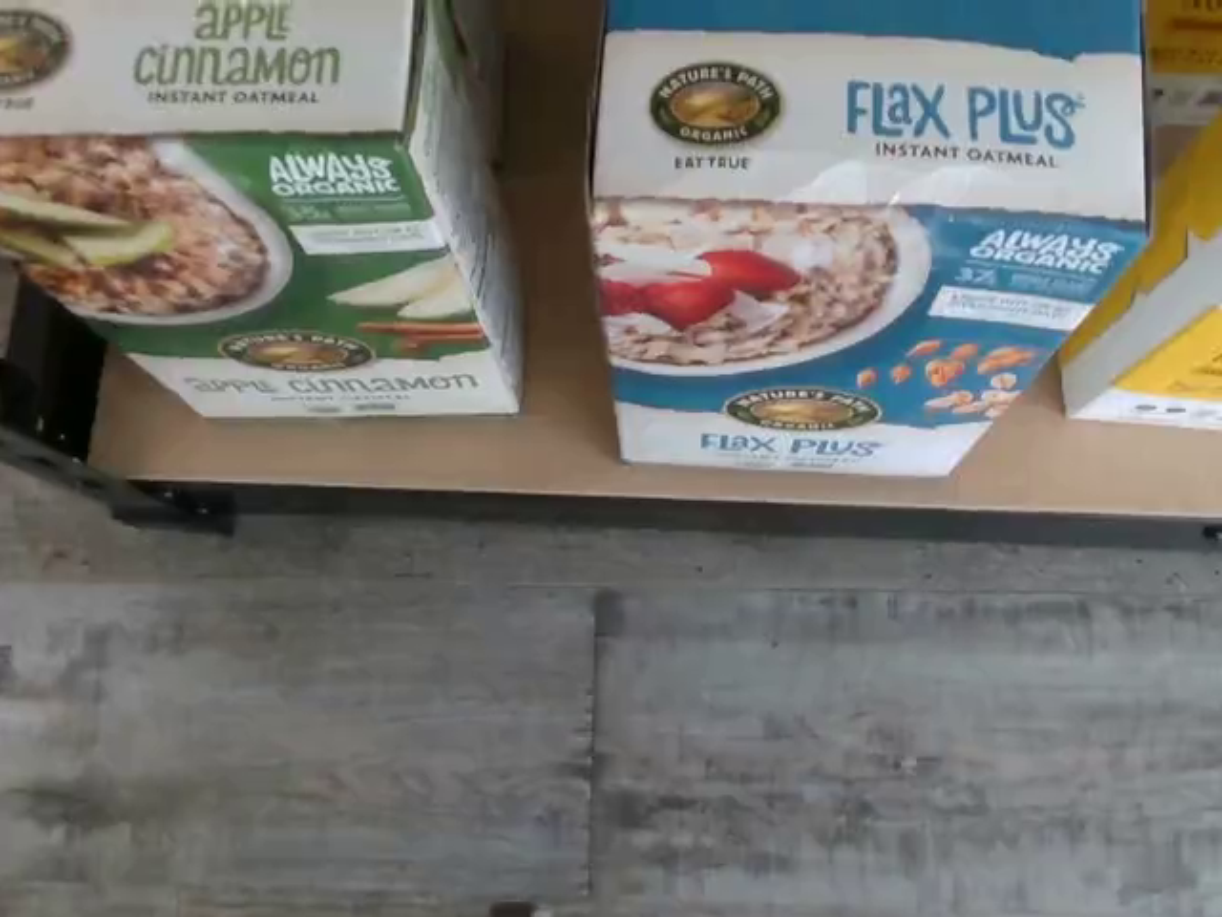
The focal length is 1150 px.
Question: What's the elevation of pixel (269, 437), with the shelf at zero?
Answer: Its height is 0.0 cm.

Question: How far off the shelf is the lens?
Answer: It's 44.1 cm up.

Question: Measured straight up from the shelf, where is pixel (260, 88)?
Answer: Its height is 20.3 cm.

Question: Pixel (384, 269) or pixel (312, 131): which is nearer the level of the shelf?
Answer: It's pixel (384, 269).

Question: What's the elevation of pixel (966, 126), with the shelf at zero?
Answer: It's 20.6 cm up.

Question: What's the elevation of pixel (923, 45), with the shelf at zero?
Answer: Its height is 20.5 cm.

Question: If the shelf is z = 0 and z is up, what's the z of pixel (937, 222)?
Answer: Its height is 20.0 cm.

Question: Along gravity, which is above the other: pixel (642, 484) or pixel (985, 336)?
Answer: It's pixel (985, 336).

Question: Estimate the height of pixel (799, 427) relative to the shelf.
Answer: It's 7.0 cm up.

